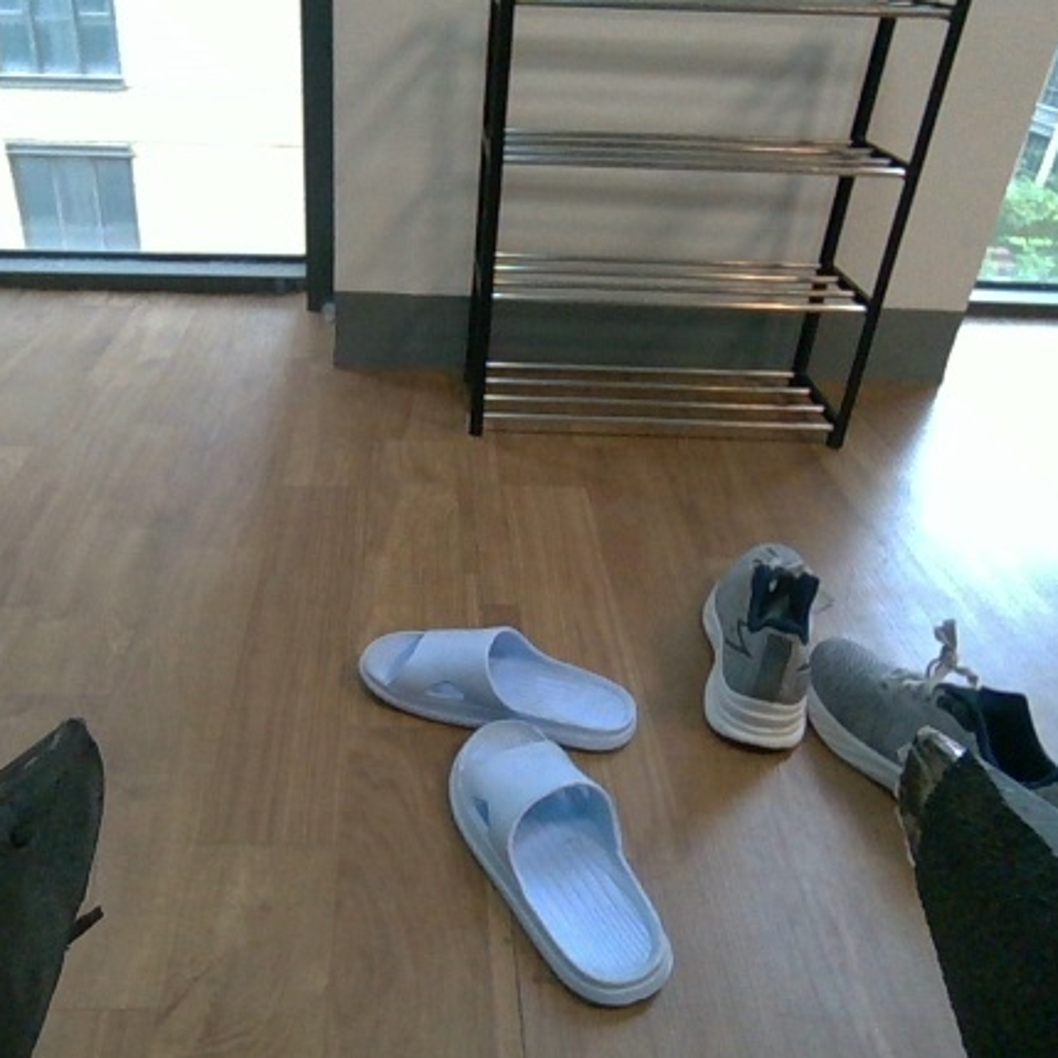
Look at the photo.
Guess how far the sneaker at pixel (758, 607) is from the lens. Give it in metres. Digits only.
0.831
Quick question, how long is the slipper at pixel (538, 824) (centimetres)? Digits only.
23.0
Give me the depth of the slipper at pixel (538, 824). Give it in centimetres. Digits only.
72.7
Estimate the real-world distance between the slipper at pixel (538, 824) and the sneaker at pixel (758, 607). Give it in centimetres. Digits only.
27.3
